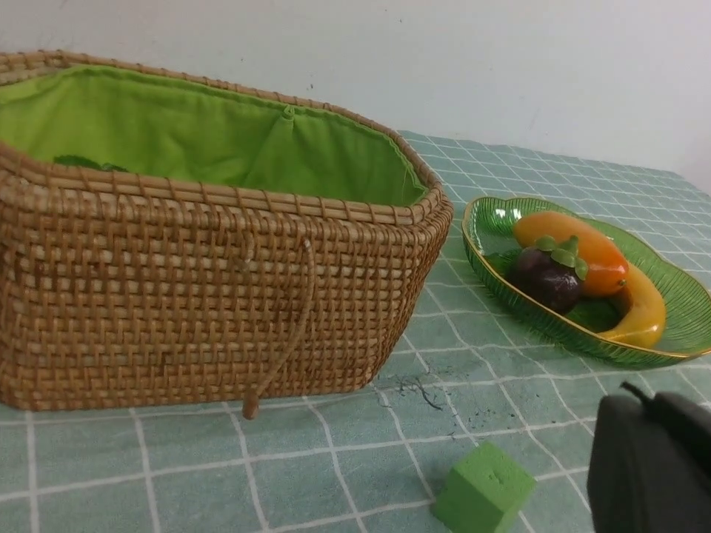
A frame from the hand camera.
<question>What's the camera's distance to the spot at (269, 156) (cm)?</question>
<answer>About 45.4 centimetres</answer>
<question>What's the camera's distance to the spot at (581, 263) (cm)?</question>
<answer>About 53.1 centimetres</answer>
<question>What's the camera's distance to the spot at (380, 81) (cm)?</question>
<answer>About 78.8 centimetres</answer>
<question>What's the camera's distance to the spot at (472, 96) (cm)?</question>
<answer>About 84.8 centimetres</answer>
<question>What's the camera's distance to the spot at (300, 216) (cm)?</question>
<answer>About 32.6 centimetres</answer>
